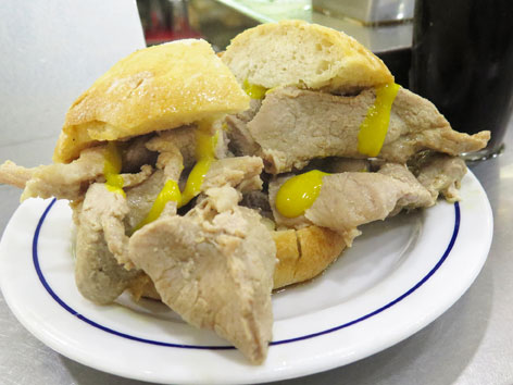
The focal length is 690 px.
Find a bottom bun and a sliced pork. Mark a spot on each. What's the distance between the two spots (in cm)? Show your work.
Bottom bun: pixel (289, 255), depth ≈ 26.0 cm
Sliced pork: pixel (339, 128), depth ≈ 28.4 cm
Gap in the image plane ≈ 5.4 cm
Depth gap = 28.4 - 26.0 = 2.4 cm
Total distance = √(gap in the image plane² + depth gap²) = √(5.4² + 2.4²) = 5.9 cm
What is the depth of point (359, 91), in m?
0.289
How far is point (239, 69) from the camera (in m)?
0.298
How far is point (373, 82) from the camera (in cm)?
28.3
